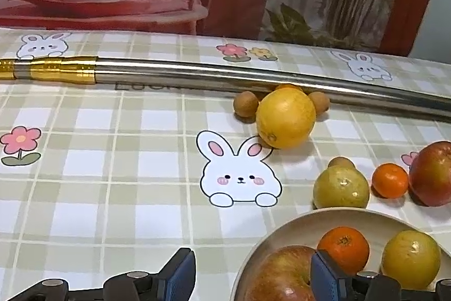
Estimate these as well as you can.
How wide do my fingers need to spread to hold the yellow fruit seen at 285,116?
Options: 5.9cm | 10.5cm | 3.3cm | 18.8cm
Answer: 5.9cm
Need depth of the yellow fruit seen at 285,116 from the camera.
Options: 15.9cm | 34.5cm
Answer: 34.5cm
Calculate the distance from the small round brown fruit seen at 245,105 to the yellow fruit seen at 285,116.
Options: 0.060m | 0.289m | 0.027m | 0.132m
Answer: 0.060m
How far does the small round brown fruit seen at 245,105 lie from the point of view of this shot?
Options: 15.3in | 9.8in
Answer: 15.3in
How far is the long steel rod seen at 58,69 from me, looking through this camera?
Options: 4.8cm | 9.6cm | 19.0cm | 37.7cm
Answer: 37.7cm
